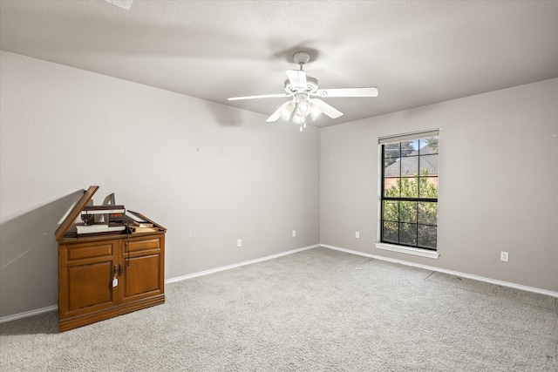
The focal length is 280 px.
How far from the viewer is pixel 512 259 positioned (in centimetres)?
333

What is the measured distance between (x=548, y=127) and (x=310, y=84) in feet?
9.29

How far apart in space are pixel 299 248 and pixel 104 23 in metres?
4.19

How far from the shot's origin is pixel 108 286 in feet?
8.22

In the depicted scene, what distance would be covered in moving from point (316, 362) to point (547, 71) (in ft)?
11.9

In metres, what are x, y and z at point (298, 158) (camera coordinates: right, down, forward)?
(0.36, -0.50, 5.07)

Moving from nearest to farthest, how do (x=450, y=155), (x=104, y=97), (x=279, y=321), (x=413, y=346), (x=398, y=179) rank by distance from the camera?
(x=413, y=346) < (x=279, y=321) < (x=104, y=97) < (x=450, y=155) < (x=398, y=179)

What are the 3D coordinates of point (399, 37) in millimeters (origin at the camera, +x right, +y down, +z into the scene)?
(968, -1188, 2219)

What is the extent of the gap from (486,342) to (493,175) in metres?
2.17

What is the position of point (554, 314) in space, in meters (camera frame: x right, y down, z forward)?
(2.61, 1.21, 2.62)

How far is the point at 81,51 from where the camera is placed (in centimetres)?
249

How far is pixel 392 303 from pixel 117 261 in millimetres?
2734

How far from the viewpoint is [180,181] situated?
11.7ft

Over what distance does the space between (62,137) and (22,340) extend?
1.80 metres

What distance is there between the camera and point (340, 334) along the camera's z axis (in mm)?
2266

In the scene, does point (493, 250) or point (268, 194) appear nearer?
point (493, 250)

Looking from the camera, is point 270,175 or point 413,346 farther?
point 270,175

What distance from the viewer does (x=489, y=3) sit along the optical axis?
1804mm

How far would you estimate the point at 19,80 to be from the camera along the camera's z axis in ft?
8.34

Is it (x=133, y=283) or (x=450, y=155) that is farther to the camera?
(x=450, y=155)

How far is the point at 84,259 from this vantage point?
2383 mm

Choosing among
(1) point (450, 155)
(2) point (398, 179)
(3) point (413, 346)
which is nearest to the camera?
(3) point (413, 346)

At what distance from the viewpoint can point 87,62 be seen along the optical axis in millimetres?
2691
